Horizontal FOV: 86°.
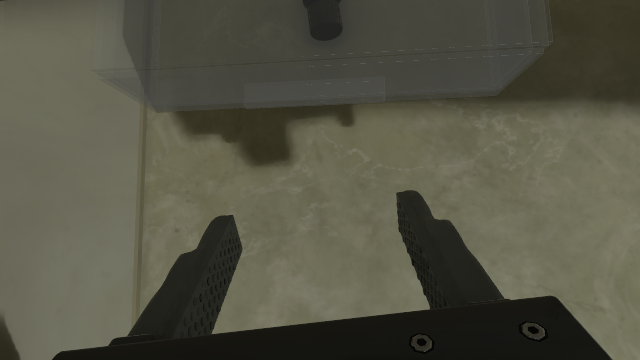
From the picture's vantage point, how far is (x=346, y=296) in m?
0.245

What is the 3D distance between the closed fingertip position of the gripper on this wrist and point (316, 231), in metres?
0.091

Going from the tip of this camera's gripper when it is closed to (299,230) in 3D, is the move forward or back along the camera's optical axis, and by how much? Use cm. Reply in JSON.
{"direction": "forward", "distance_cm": 9.0}

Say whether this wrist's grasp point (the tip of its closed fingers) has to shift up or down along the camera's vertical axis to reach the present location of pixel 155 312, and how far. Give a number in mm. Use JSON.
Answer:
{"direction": "down", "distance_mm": 21}

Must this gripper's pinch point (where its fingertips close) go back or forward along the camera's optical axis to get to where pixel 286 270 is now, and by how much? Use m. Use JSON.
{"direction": "forward", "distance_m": 0.087}

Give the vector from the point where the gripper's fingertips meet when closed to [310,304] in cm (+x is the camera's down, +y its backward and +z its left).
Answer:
(6.9, -8.3, 0.5)

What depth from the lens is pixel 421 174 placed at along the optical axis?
0.826 feet

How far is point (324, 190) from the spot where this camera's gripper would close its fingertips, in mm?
93

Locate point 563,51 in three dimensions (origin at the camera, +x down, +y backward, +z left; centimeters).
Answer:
(-9.5, -25.5, -18.0)

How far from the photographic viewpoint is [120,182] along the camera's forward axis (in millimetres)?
268

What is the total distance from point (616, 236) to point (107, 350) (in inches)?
11.64

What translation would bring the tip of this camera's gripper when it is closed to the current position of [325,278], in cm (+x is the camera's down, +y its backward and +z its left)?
(5.1, -8.4, -0.6)

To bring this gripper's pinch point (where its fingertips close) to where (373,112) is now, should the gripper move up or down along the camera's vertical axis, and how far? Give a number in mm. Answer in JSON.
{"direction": "up", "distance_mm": 71}

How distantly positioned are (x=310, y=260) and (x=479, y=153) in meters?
0.145

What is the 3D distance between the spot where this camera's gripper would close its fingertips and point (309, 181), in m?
0.096

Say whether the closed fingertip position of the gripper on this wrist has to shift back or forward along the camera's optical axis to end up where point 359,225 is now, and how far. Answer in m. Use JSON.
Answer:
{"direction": "forward", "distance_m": 0.087}

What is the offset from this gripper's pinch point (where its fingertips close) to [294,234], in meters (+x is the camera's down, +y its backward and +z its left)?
(0.020, -0.090, 0.017)

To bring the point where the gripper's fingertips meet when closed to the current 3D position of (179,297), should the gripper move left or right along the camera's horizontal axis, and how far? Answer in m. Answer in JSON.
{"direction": "left", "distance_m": 0.043}

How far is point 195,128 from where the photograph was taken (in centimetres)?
27.1

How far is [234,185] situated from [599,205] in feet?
0.852
